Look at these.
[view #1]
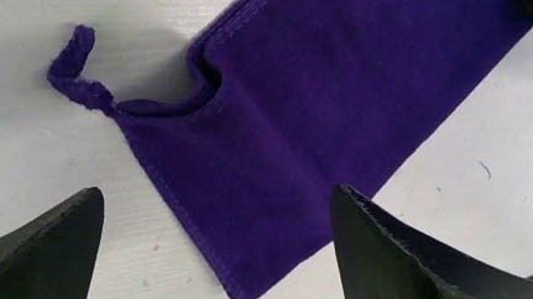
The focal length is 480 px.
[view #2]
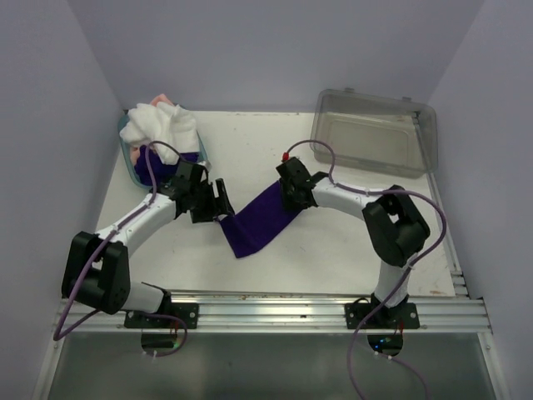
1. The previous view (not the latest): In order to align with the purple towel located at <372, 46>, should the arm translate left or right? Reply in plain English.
Relative to the end effector, the purple towel located at <372, 46> falls on the right.
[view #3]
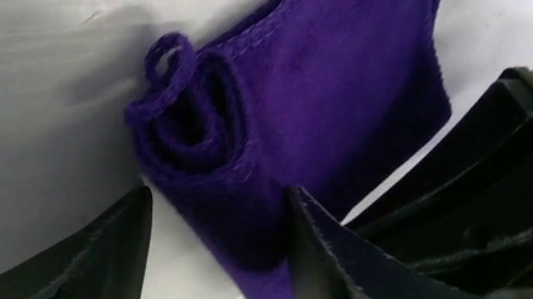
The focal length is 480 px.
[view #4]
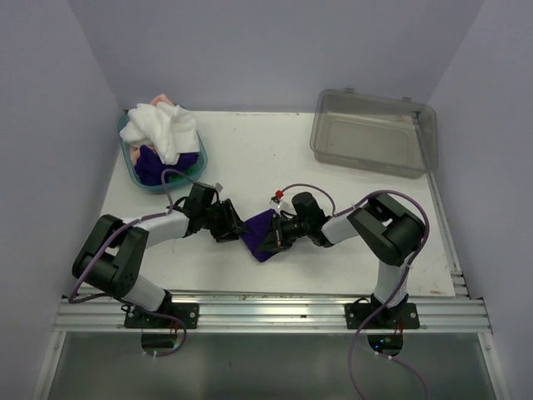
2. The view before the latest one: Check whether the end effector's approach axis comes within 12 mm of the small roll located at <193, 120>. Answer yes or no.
No
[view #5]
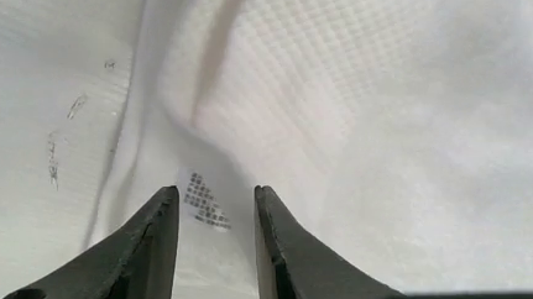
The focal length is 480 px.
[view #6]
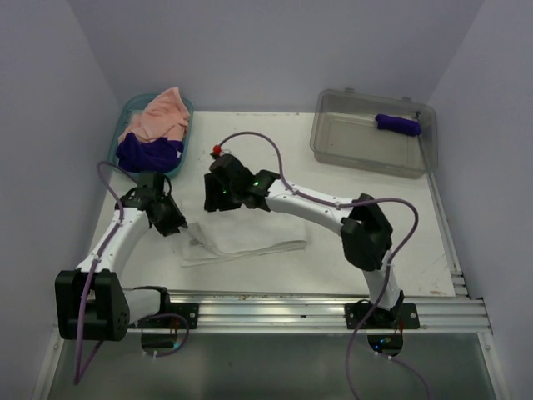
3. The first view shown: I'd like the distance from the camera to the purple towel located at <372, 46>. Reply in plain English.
Seen from the camera, the purple towel located at <372, 46> lies at a depth of 236 mm.
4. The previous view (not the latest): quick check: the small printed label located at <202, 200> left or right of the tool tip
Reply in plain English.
The side of the gripper that the small printed label located at <202, 200> is on is the left.
